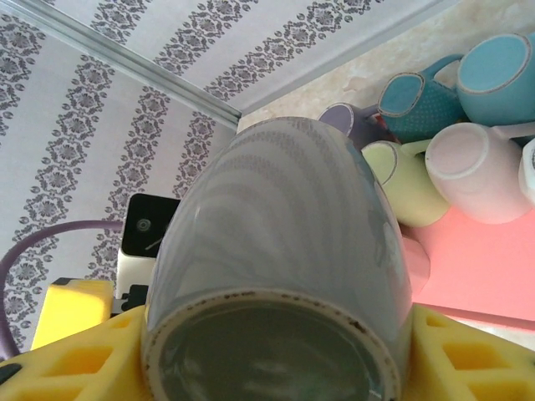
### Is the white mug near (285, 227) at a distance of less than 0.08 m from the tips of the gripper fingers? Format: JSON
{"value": true}

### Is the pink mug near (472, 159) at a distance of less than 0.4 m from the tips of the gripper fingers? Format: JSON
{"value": true}

